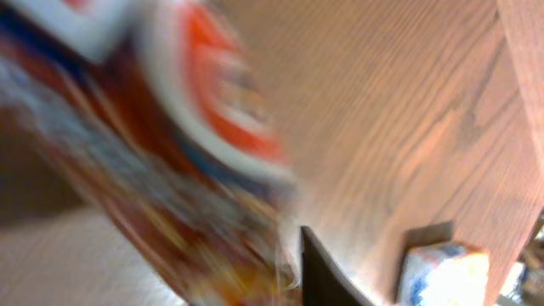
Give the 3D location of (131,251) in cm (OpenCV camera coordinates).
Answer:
(-5.6, 4.1, 11.2)

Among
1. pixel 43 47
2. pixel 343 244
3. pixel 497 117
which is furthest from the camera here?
pixel 497 117

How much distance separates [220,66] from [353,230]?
5.18 inches

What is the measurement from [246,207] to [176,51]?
0.07 m

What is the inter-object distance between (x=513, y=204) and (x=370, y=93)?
276 mm

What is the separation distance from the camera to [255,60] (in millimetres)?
126

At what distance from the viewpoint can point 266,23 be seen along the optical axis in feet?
0.41

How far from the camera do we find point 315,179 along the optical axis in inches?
6.10

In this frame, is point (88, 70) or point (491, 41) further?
point (491, 41)

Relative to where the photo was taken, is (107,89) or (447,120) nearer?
(107,89)

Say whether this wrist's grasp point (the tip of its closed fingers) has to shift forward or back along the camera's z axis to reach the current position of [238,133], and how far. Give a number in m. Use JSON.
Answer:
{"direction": "forward", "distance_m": 0.023}

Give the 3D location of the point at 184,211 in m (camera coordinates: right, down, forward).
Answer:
(-0.031, 0.022, 0.102)

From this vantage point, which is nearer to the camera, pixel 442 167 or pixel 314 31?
pixel 314 31

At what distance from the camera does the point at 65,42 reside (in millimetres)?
82

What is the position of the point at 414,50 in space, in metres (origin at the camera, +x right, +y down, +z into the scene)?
(0.095, -0.067, 0.180)

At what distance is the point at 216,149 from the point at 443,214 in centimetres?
21.7

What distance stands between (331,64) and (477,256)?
0.20m

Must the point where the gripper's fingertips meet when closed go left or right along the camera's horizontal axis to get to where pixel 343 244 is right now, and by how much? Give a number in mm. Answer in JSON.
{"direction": "right", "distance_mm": 48}

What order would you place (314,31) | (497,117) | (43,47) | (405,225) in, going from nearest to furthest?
(43,47), (314,31), (405,225), (497,117)

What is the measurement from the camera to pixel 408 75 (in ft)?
0.59

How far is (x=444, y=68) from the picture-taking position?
0.20 metres

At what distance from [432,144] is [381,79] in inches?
3.07

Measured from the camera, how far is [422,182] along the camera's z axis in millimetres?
210

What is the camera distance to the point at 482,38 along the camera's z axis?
220 mm

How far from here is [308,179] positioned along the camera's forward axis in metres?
0.15

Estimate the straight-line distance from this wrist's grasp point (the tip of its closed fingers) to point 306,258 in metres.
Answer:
0.03

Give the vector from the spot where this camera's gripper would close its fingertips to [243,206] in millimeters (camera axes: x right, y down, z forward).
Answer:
(-11, -11, 23)
